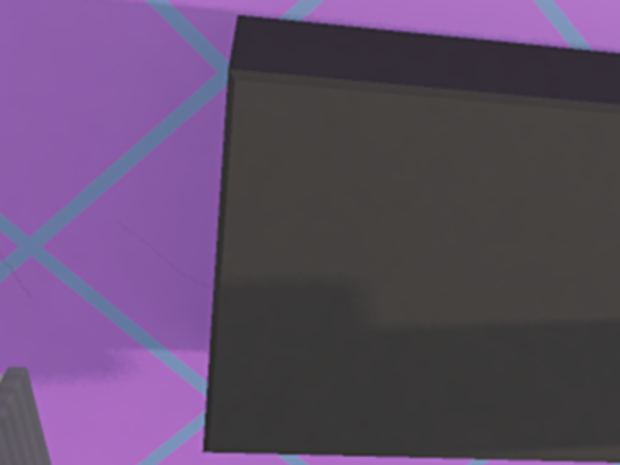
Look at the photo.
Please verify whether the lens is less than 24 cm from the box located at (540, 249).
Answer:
yes
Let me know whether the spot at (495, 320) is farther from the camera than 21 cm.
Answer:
no
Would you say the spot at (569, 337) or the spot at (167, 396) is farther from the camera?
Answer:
That would be the spot at (167, 396).
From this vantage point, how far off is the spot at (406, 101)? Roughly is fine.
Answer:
That's 10 cm.
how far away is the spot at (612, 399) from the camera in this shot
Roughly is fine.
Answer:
Looks like 12 cm.
